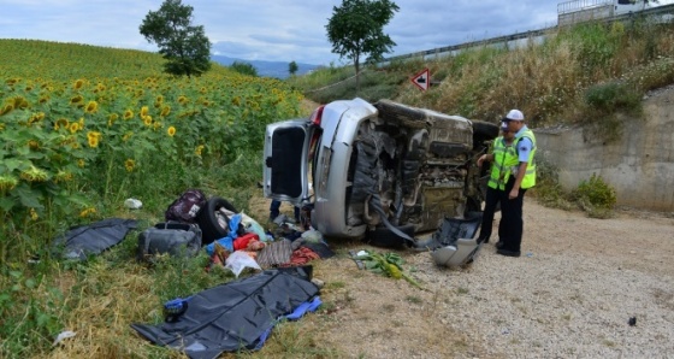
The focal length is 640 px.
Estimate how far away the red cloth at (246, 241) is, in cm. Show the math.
Edge pixels: (233, 246), (258, 236)
True size ≈ 28.2 cm
Size in the image = √((258 - 233)² + (246 - 236)²) = 27 px
Distance = focal length · true size / size in the image = 640 · 28.2 / 27 = 668.4 cm
